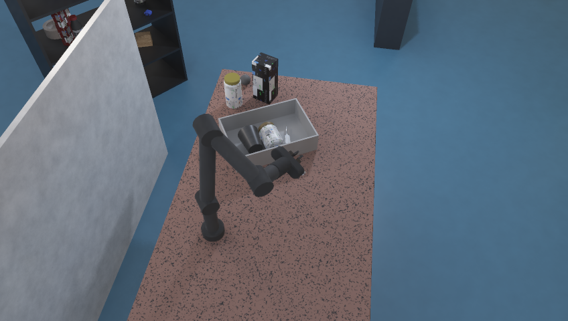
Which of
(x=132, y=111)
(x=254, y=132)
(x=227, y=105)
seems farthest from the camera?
(x=132, y=111)

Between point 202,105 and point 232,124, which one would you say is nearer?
point 232,124

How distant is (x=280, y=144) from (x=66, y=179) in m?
0.72

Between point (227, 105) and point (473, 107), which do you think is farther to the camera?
point (473, 107)

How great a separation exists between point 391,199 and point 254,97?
92.4 cm

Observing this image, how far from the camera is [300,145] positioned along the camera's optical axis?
1.52m

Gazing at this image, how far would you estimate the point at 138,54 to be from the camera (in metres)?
1.86

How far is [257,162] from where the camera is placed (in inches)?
59.21

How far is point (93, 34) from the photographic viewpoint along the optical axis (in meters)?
1.50

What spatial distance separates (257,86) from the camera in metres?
1.68

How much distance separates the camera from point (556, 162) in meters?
2.39

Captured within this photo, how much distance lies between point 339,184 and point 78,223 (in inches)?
36.40

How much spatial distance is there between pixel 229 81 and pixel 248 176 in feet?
2.15

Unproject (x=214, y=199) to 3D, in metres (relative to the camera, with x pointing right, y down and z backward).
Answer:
(-0.189, 0.107, -1.205)

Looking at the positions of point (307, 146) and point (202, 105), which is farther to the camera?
point (202, 105)

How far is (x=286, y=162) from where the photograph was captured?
1.16m

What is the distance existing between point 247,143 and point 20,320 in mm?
868

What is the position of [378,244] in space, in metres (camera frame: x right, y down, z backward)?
(0.441, 0.391, -2.055)

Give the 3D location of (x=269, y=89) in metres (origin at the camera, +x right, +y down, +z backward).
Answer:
(-0.054, -0.265, -1.660)

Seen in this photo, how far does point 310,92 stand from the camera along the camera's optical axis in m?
1.77

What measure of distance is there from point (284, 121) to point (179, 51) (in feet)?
3.99

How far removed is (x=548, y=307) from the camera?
6.173 ft

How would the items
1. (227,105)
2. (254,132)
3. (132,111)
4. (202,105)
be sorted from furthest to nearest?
(202,105) → (132,111) → (227,105) → (254,132)
